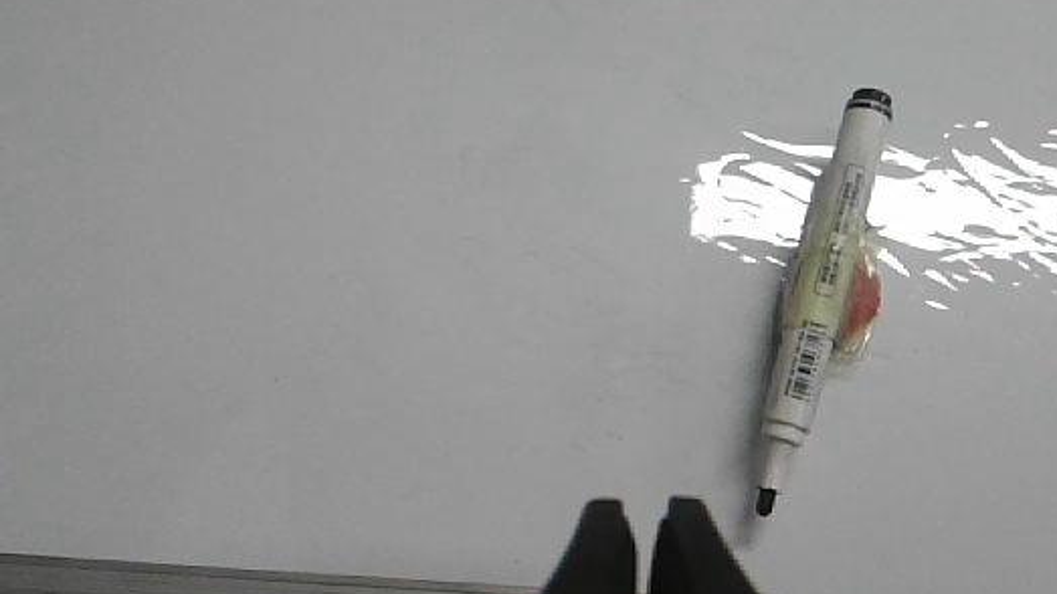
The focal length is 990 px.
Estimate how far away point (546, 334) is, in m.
0.310
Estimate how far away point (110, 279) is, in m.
0.308
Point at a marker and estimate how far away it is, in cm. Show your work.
Pixel: (833, 285)
Edges: (782, 296), (878, 311)
Span in pixels = √((878 − 782)² + (311 − 296)²) = 97 px
True span ≈ 3.1 cm
Distance from the camera = focal length × true span ÷ span in pixels = 990 × 3.1 ÷ 97 = 31.6 cm
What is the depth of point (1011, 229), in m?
0.333
